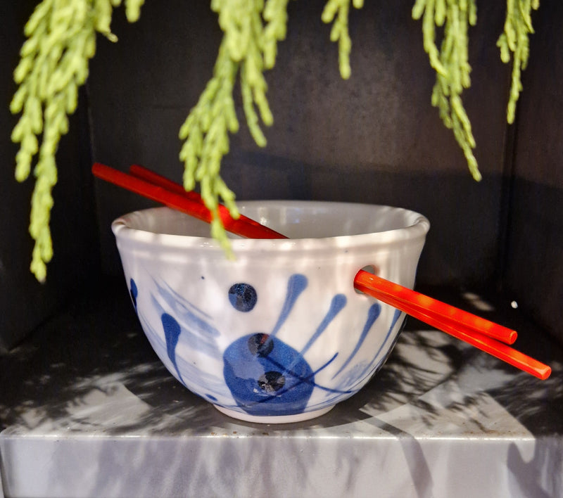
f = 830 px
1. Bigger object, the red chopstick seen at [363, 279] or the bowl foot? answer pls
the red chopstick
2. To pick up the blue and white porcelain bowl seen at [269, 302], how wide is it across?
12.2 cm
3. Let me check the distance from the red chopstick seen at [363, 279] to the bowl rim seen at [277, 245].
4.1 cm
4. how far away is the bowl rim from the camera in this shot
34.6 cm
5. What's your best estimate of how long the bowl rim is?
13.5 cm
6. Find the distance between the red chopstick seen at [363, 279] and the camera.
35.7 cm
